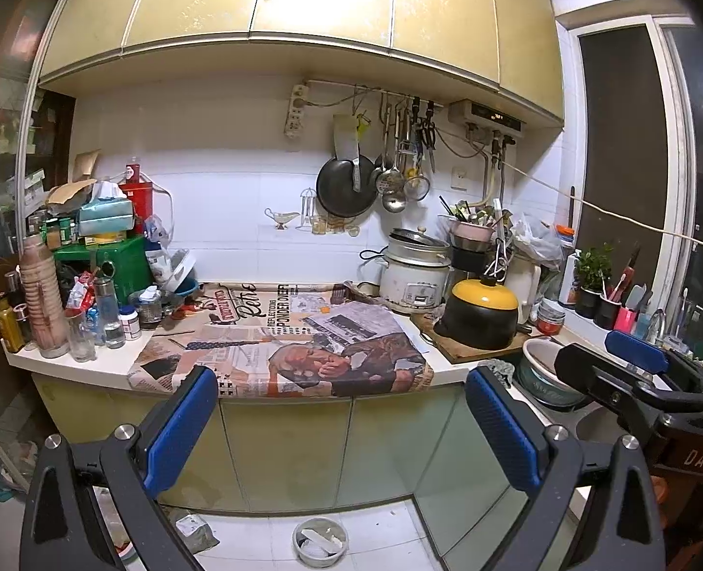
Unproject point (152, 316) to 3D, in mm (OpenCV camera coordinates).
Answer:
(-572, 91, 726)

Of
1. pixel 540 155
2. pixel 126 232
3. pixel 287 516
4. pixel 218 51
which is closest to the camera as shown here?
pixel 218 51

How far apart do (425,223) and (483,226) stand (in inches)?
9.99

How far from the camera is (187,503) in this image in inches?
30.24

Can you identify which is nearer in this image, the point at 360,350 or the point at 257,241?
the point at 360,350

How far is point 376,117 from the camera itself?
3.212 ft

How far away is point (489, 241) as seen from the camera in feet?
3.600

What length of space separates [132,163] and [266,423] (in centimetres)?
96.6

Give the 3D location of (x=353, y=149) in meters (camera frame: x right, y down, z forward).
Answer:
(0.011, -0.466, 0.954)

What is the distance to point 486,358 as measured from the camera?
80.0 cm

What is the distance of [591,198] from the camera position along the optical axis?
0.938 metres

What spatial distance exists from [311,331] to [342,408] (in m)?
0.254

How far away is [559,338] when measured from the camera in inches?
37.00

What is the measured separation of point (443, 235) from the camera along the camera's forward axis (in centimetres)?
125.5

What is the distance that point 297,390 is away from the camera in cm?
64.6

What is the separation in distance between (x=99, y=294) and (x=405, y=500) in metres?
1.355

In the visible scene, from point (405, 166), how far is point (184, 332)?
94.3 cm

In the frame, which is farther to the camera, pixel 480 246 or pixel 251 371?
pixel 480 246

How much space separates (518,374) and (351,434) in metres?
0.521

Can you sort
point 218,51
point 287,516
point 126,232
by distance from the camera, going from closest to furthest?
point 218,51
point 126,232
point 287,516

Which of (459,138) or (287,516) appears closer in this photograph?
(287,516)

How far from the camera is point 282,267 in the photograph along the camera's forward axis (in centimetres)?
112.6

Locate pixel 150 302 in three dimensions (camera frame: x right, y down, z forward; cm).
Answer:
(-57.7, 5.0, 72.2)
